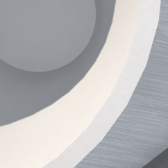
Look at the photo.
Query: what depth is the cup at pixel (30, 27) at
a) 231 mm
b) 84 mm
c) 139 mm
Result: c
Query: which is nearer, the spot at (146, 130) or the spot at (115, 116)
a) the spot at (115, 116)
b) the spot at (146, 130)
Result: a
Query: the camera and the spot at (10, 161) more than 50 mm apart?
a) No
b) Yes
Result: b
